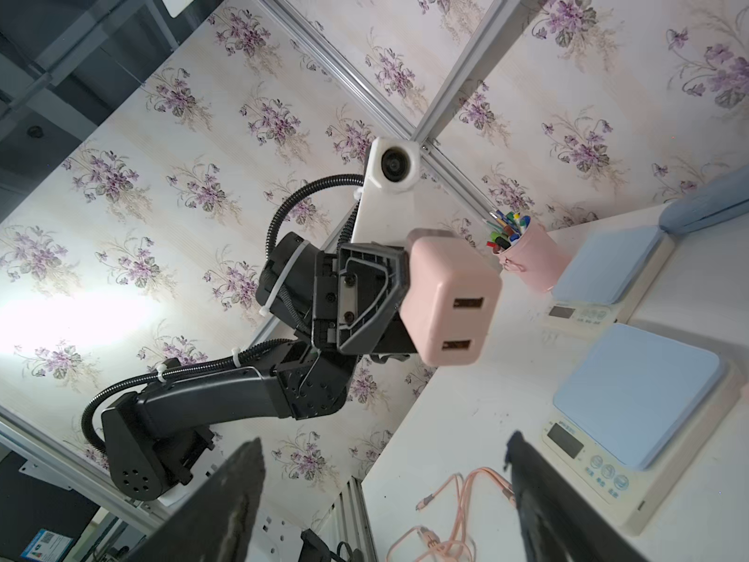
Q: Where does the charger block @ x=450, y=301 lie vertically with respect to the gripper's line of approach, according to the wrist camera in inches?
A: Around 0.9 inches up, I think.
Q: How far forward, along the gripper's axis, is the charger block @ x=450, y=301 from the tips of the jaws in inches?
A: Around 1.9 inches forward.
Q: For alignment with the electronic scale @ x=633, y=409, would you move the gripper left or right?
A: Right, as far as I can tell.
Q: How far left or right of the fingertips is the charger block @ x=450, y=301 in inches?
A: Should be 1.1 inches right.
Q: Suppose you drive the end effector forward by 4 inches. Would you still come up short of the electronic scale @ x=633, y=409? Write 1 for yes and 0 for no.
A: 1
